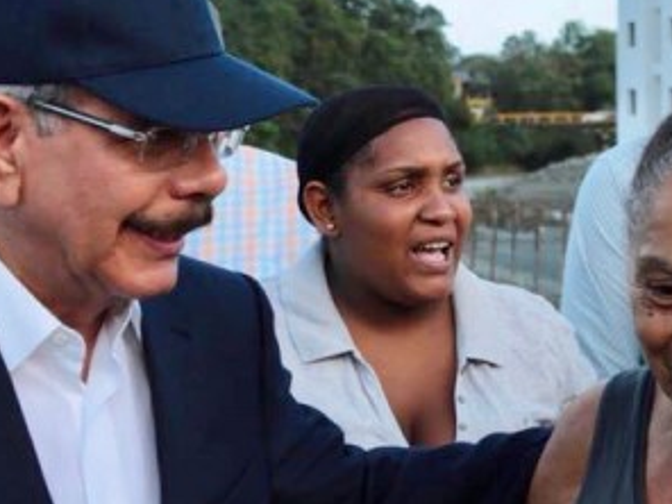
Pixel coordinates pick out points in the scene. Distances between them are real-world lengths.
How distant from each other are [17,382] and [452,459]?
29.0 inches

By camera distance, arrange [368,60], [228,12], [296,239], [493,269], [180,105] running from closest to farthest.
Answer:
1. [180,105]
2. [296,239]
3. [493,269]
4. [228,12]
5. [368,60]

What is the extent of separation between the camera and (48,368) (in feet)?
7.82

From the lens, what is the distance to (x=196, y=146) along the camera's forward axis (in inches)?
92.1

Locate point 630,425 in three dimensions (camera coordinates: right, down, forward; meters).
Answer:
(0.41, 0.24, 2.61)

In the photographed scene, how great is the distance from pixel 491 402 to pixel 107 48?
1.66m

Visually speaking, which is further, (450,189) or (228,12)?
(228,12)

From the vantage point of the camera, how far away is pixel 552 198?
29.0m

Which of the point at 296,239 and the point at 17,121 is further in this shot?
the point at 296,239

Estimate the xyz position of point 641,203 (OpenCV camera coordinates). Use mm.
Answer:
(407, -64, 2522)

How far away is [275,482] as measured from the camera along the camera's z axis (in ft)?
8.71

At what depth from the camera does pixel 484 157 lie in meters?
61.1

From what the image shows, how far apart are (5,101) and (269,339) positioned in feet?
1.97

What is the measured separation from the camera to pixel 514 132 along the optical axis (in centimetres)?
6671

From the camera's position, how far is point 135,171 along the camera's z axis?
89.8 inches

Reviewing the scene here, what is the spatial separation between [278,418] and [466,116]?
182 ft

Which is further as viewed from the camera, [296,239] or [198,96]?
[296,239]

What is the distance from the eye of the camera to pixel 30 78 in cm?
226

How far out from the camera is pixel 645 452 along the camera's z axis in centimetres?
258

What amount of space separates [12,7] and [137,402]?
1.83 feet

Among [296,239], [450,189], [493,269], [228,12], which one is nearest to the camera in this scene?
[450,189]

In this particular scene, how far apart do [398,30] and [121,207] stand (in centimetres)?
4525

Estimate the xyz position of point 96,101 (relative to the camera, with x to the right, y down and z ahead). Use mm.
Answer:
(-295, -186, 2264)
